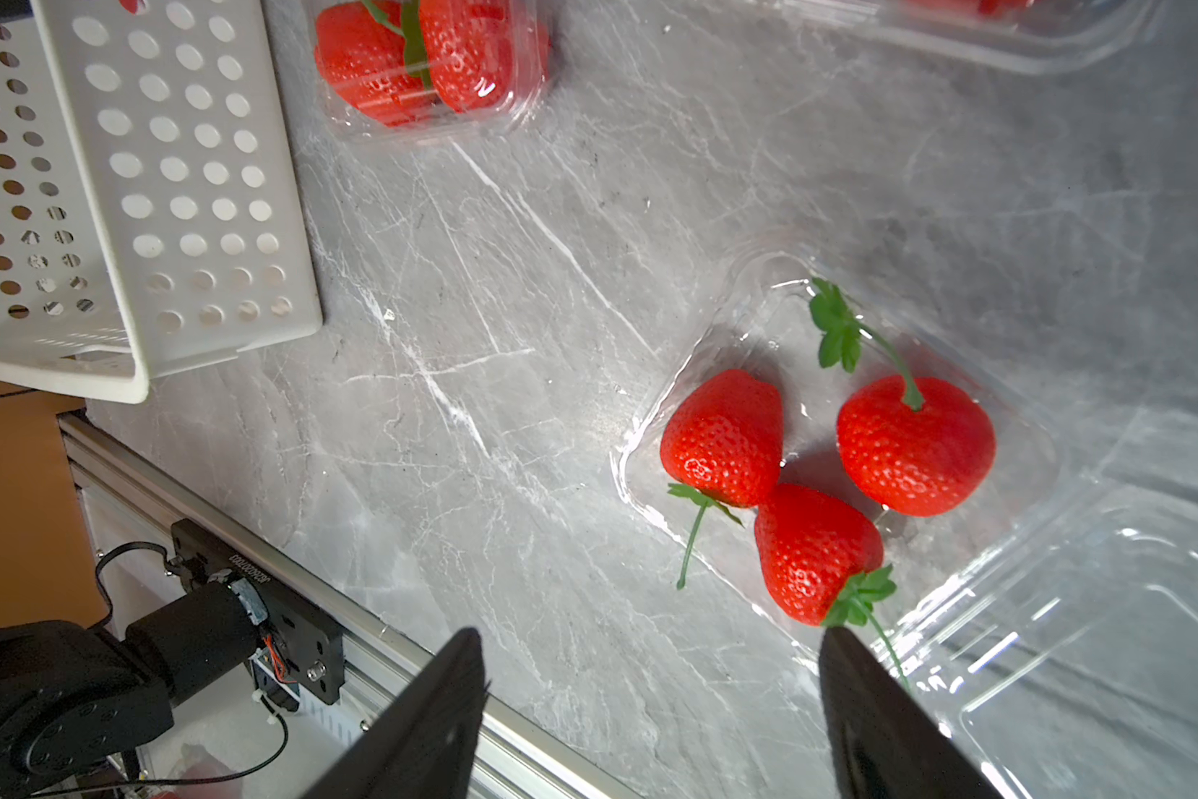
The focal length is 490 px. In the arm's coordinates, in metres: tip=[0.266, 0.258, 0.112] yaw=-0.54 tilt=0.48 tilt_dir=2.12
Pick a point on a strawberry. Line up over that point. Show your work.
Strawberry: at (722, 437)
Going straight down, the gripper lands at: (747, 495)
Error right in the picture ~ -0.009 m
Error up in the picture ~ 0.017 m
Picture right, in the arm's axes = (cos(yaw), sin(yaw)) = (cos(-0.54), sin(-0.54)) = (0.858, -0.514)
Picture up, in the arm's axes = (-sin(yaw), cos(yaw)) = (0.514, 0.858)
Move = error right * picture right + error up * picture up = -0.009 * (0.858, -0.514) + 0.017 * (0.514, 0.858) = (0.001, 0.019) m
Goal = tip + move = (0.266, 0.258) + (0.001, 0.019) = (0.267, 0.277) m
Distance to move = sqrt(0.001**2 + 0.019**2) = 0.019 m
Lined up before the move (within 0.02 m)? 0.019 < 0.02, so yes
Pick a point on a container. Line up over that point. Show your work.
Container: at (433, 51)
Going straight down, the gripper lands at: (747, 495)
Error right in the picture ~ -0.107 m
Error up in the picture ~ 0.128 m
Picture right, in the arm's axes = (cos(yaw), sin(yaw)) = (cos(-0.54), sin(-0.54)) = (0.858, -0.514)
Picture up, in the arm's axes = (-sin(yaw), cos(yaw)) = (0.514, 0.858)
Move = error right * picture right + error up * picture up = -0.107 * (0.858, -0.514) + 0.128 * (0.514, 0.858) = (-0.026, 0.165) m
Goal = tip + move = (0.266, 0.258) + (-0.026, 0.165) = (0.240, 0.423) m
Distance to move = sqrt((-0.026)**2 + 0.165**2) = 0.167 m
Lined up before the move (within 0.02 m)? 0.167 >= 0.02, so no
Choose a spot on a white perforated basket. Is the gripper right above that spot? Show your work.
White perforated basket: at (144, 256)
Going straight down, the gripper lands at: (747, 495)
Error right in the picture ~ -0.243 m
Error up in the picture ~ 0.067 m
Picture right, in the arm's axes = (cos(yaw), sin(yaw)) = (cos(-0.54), sin(-0.54)) = (0.858, -0.514)
Picture up, in the arm's axes = (-sin(yaw), cos(yaw)) = (0.514, 0.858)
Move = error right * picture right + error up * picture up = -0.243 * (0.858, -0.514) + 0.067 * (0.514, 0.858) = (-0.174, 0.182) m
Goal = tip + move = (0.266, 0.258) + (-0.174, 0.182) = (0.092, 0.440) m
Distance to move = sqrt((-0.174)**2 + 0.182**2) = 0.252 m
Lined up (within 0.02 m)? 0.252 >= 0.02, so no
